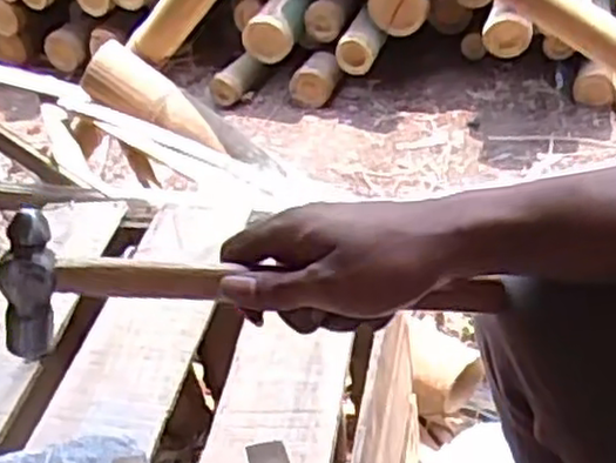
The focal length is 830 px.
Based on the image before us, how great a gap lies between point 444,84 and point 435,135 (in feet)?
0.47

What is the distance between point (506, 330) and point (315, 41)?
1.23 metres

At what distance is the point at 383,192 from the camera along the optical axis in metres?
1.43

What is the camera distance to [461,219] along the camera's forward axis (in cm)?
40.8

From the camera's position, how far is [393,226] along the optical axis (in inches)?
16.17

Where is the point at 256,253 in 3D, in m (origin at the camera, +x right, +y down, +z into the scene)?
(-0.027, 0.011, 0.439)

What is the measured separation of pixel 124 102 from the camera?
108.4cm

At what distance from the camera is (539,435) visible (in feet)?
1.58

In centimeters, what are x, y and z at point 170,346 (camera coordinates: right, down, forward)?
(-10.7, 8.9, 65.1)

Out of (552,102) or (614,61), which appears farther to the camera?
(552,102)

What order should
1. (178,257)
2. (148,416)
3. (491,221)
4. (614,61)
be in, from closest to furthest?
(491,221) → (148,416) → (178,257) → (614,61)

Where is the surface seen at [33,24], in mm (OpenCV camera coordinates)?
(-568, -429, 1735)

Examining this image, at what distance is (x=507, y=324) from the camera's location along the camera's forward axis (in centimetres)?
46.3

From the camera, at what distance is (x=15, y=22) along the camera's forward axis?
1735mm

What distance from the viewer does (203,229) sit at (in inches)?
31.22

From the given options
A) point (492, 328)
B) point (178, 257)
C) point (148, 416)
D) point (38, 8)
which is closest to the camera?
point (492, 328)

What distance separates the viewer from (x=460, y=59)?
163.2 cm

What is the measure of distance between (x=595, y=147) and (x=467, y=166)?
22.8 centimetres

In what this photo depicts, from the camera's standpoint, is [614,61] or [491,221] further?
[614,61]

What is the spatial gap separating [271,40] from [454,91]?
365 millimetres

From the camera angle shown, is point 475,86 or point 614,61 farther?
point 475,86

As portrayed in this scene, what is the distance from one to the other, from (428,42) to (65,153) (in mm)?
791

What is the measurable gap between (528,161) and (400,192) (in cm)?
23.0
